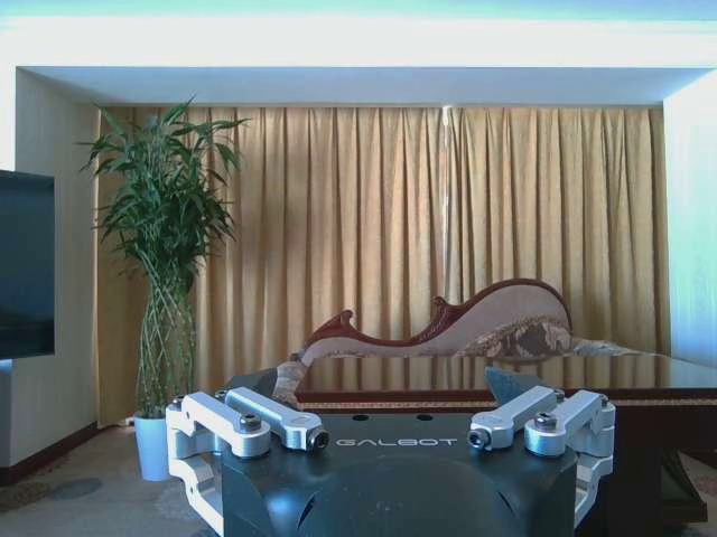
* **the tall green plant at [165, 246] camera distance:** 2.42 metres
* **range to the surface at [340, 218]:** 3.22 metres
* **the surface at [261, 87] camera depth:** 2.75 metres
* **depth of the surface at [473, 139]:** 3.27 metres
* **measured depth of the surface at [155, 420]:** 2.35 metres
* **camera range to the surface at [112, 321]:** 3.14 metres
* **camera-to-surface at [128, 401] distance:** 3.20 metres
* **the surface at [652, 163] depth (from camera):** 3.26 metres
